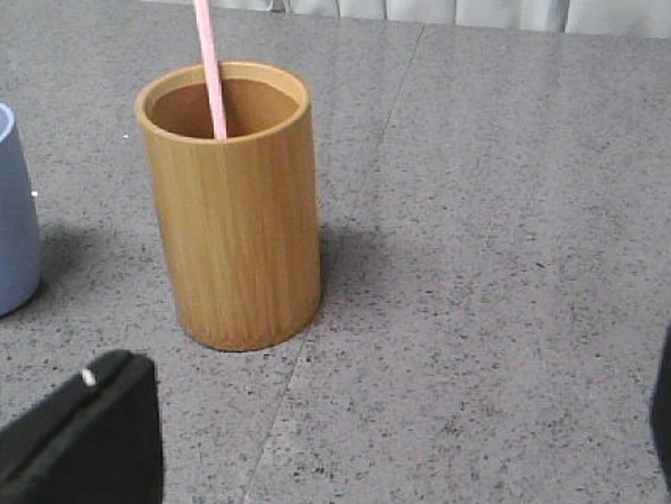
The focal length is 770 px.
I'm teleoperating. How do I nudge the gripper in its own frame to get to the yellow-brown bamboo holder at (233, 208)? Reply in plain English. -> It's 7.5 cm to the left, 6.0 cm down and 22.7 cm forward.
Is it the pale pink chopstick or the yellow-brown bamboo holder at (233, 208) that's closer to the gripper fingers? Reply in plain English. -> closer: the yellow-brown bamboo holder
